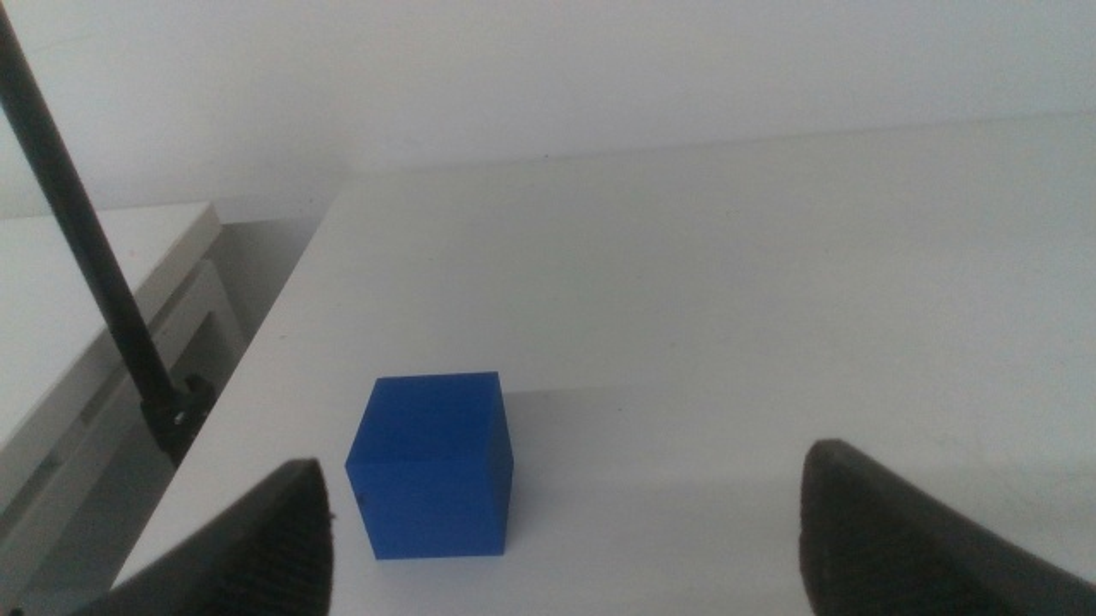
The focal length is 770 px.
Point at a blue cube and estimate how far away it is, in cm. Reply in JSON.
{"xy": [434, 466], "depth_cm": 25.2}
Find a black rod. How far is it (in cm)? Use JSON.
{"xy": [86, 257], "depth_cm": 39.7}
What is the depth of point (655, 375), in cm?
36.5
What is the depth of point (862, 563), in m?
0.098
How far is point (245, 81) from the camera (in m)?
0.577
